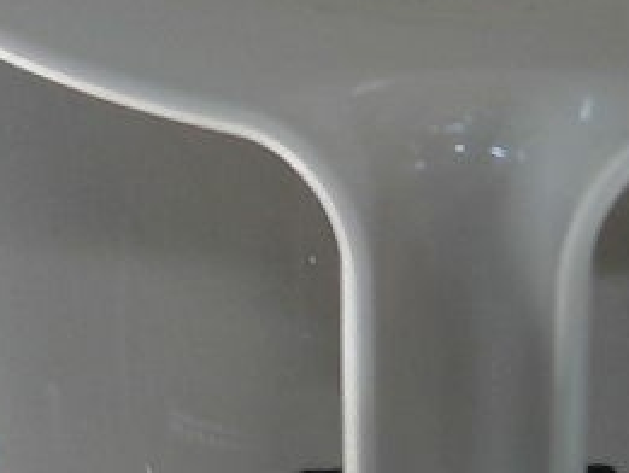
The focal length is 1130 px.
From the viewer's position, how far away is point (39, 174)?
0.716ft

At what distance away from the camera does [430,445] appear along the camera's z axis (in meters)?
0.151

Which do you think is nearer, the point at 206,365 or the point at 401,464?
the point at 401,464

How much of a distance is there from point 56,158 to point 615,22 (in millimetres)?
106

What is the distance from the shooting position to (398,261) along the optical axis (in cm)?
15.2

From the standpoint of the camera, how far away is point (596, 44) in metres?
0.165

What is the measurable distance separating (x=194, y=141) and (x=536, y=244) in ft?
0.275

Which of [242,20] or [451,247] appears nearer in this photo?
[451,247]

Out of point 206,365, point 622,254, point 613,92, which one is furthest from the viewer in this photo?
point 206,365

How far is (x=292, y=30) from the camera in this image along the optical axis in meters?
0.174

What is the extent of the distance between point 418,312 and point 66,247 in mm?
94

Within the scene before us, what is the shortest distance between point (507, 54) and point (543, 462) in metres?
0.058

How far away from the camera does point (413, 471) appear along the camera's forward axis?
0.151 meters

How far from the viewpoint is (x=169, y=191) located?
8.46 inches

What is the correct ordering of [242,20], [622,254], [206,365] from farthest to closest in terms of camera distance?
[206,365] → [622,254] → [242,20]

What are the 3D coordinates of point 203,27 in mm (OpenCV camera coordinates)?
(-16, -31, 171)

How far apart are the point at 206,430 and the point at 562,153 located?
0.362ft

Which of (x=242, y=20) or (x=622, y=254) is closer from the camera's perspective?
(x=242, y=20)

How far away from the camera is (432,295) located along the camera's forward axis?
152 mm

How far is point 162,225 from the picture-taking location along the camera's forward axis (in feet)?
0.712

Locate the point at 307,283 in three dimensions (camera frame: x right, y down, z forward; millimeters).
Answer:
(-1, 9, 216)

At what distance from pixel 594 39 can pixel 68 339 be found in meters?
0.120

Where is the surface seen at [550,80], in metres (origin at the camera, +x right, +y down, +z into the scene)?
(0.032, -0.021, 0.152)
